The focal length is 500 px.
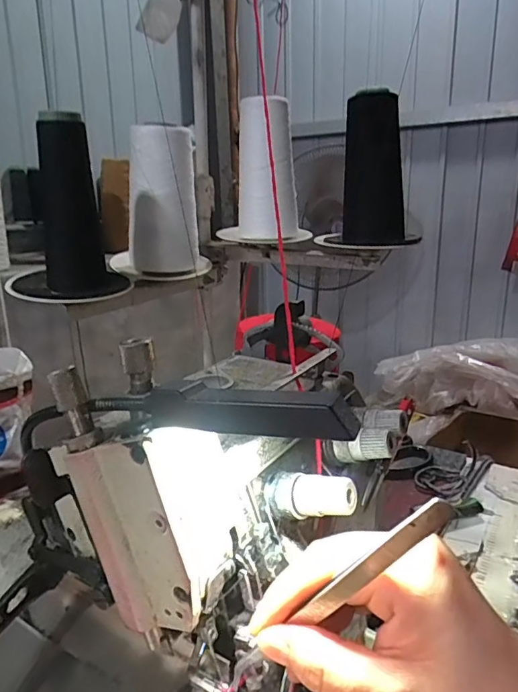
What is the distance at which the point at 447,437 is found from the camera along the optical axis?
3.635 ft

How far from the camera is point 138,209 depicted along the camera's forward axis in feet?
1.890

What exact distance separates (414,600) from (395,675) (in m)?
0.029

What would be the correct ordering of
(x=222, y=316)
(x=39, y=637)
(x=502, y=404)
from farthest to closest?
(x=222, y=316), (x=502, y=404), (x=39, y=637)

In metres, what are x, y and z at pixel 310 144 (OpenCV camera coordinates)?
(0.221, -0.866, 2.151)

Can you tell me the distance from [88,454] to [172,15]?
593mm

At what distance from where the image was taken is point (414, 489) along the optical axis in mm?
581

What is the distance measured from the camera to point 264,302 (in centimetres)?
209.3

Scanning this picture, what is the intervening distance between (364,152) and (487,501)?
1.378 ft

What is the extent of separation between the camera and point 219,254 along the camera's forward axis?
70.4 cm

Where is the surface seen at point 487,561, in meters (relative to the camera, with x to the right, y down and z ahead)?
(0.217, 0.204, 0.475)

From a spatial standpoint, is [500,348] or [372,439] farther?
[500,348]

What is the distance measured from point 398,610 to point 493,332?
2.170 meters

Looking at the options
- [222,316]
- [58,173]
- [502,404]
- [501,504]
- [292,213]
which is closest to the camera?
[58,173]

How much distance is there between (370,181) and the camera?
0.603 m

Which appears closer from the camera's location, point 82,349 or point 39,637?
point 39,637

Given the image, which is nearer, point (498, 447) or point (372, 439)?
point (372, 439)

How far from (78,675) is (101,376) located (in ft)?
4.613

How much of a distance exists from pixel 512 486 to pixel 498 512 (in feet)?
0.209

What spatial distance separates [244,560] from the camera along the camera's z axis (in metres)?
0.237

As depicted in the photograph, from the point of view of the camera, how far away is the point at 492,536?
51.0 centimetres

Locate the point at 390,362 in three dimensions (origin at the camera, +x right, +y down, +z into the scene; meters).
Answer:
(0.554, 0.069, 2.100)

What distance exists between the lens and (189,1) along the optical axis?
1.957 feet
